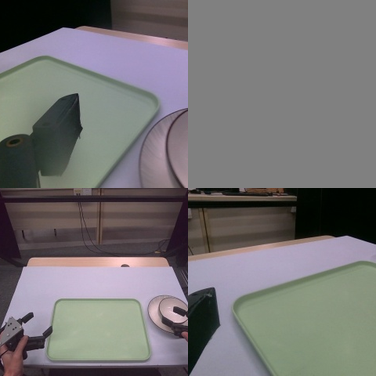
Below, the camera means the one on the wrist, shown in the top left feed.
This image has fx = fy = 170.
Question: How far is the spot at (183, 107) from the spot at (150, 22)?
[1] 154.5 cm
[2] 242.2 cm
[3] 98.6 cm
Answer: [1] 154.5 cm

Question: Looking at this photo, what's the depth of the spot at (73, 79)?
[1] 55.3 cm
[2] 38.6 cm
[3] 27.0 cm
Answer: [2] 38.6 cm

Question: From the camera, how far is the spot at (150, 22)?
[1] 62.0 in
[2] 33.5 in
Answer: [1] 62.0 in

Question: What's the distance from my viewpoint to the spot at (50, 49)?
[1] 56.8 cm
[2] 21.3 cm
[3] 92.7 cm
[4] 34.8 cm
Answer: [1] 56.8 cm

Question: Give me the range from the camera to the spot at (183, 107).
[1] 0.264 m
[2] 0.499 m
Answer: [1] 0.264 m

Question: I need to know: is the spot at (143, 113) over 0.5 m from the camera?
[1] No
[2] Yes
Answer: [1] No

